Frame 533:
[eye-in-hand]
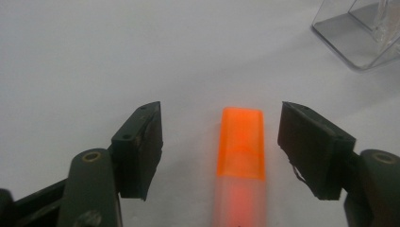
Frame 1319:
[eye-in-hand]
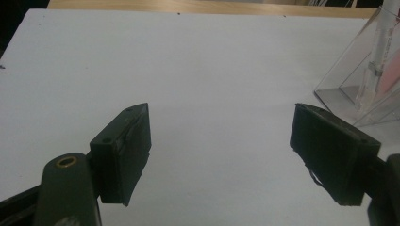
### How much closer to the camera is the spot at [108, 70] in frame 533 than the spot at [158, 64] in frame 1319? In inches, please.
3.2 in

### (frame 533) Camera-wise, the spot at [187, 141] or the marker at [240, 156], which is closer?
the marker at [240, 156]

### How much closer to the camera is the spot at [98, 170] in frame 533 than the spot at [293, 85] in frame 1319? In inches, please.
7.6 in

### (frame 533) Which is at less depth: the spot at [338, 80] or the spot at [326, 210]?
the spot at [326, 210]

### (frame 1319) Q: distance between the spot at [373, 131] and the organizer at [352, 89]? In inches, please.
2.0 in

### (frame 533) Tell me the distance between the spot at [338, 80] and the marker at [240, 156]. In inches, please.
4.0 in

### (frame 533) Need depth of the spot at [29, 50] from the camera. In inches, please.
6.7 in

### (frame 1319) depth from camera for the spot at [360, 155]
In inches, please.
2.7 in

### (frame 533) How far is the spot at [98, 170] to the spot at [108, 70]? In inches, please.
4.7 in

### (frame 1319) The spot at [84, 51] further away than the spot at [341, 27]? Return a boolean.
false

